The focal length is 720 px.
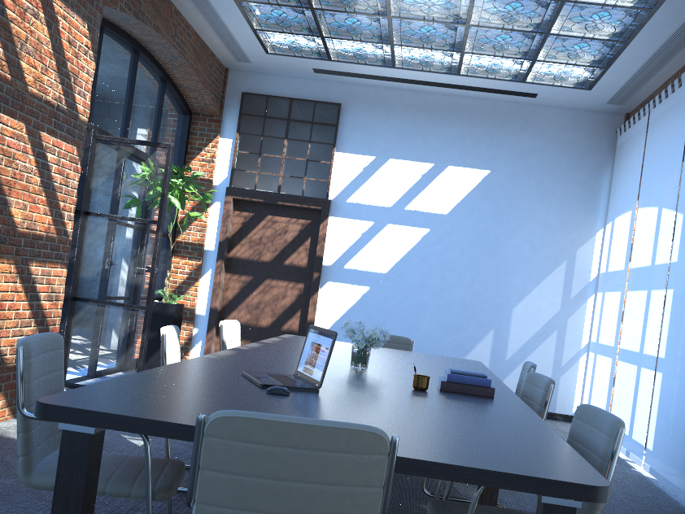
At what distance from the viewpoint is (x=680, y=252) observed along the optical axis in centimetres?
627

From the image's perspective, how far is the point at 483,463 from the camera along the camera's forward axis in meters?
2.17

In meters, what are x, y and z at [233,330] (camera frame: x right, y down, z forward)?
(-0.89, 0.60, 5.90)

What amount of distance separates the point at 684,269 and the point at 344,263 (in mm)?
4439

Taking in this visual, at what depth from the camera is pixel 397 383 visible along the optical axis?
397 cm

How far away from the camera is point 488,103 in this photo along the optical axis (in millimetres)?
9395

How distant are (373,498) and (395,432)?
0.55 m

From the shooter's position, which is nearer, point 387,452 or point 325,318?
point 387,452

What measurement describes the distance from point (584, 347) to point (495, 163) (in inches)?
103

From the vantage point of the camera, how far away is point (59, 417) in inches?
88.1

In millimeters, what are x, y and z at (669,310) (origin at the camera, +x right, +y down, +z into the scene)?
(2924, 475, 6325)

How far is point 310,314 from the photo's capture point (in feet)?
30.8

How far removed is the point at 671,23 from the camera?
20.8 ft

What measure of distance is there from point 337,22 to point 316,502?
6.40 meters

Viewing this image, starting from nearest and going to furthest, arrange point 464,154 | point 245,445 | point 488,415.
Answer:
point 245,445 < point 488,415 < point 464,154

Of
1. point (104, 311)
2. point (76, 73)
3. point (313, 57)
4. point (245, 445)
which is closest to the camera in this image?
point (245, 445)

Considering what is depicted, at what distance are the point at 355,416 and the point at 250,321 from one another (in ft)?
23.0

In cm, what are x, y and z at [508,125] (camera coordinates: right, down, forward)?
(215, -170, 935)

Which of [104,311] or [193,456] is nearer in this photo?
[193,456]

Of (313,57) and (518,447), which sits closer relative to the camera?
(518,447)

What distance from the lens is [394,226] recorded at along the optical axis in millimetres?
9420

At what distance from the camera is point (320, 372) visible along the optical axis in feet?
10.7

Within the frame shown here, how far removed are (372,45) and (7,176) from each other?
14.4 ft
